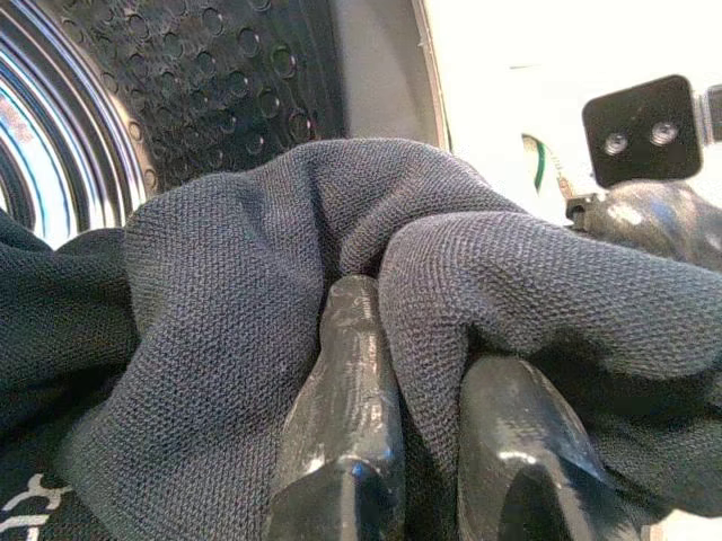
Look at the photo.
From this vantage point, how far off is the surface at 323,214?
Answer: roughly 10.2 centimeters
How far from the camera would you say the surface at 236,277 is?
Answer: roughly 7.8 centimeters
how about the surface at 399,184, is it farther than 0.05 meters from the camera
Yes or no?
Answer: yes
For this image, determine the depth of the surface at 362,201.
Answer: roughly 10.0 centimeters
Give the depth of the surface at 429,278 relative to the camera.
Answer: roughly 6.8 centimeters
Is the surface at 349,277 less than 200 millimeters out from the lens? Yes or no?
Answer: yes
